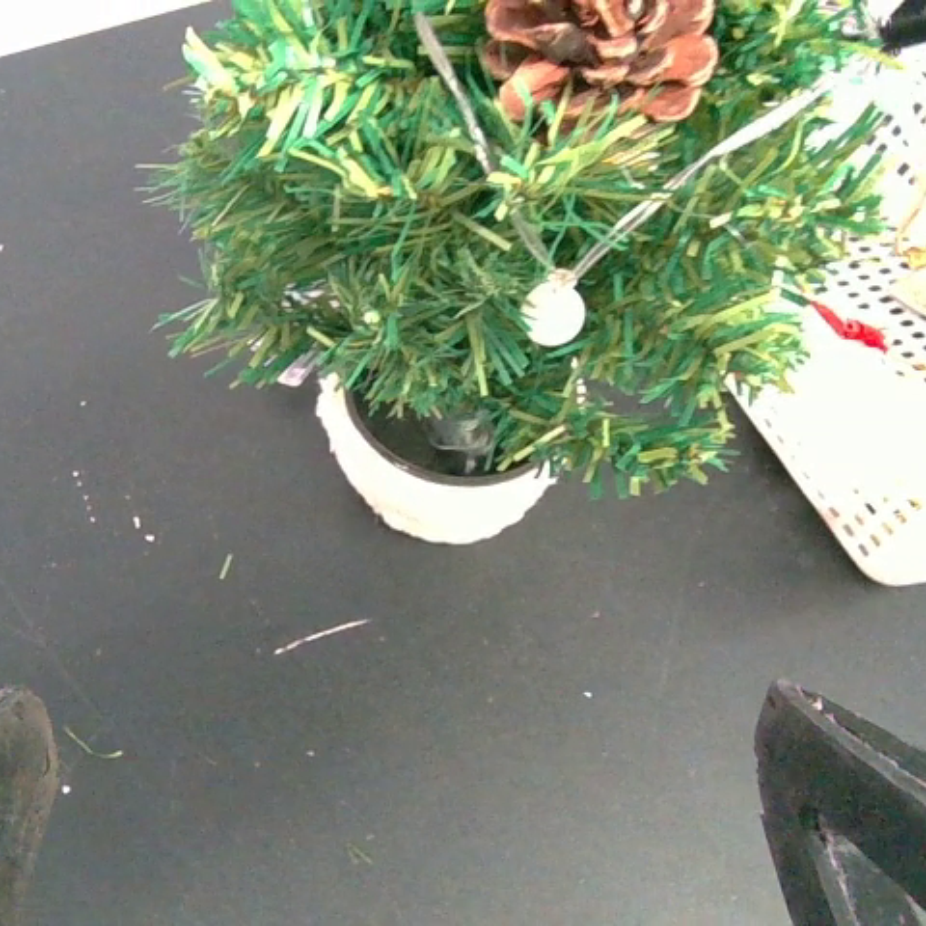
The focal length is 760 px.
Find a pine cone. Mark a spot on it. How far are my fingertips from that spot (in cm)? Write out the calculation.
Where the fingertips would meet: at (409, 730), depth ≈ 9.6 cm
Pine cone: at (639, 53), depth ≈ 14.1 cm
Forward = object depth − fingertip depth = 14.1 − 9.6 = 4.5 cm
Right of the fingertips ≈ 4.3 cm
Down from the fingertips ≈ -11.1 cm
Distance = √(forward² + right² + down²) = √(4.5² + 4.3² + (-11.1)²) = 12.7 cm
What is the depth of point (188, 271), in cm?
43.1
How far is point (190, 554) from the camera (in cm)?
34.2
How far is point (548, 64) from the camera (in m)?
0.144
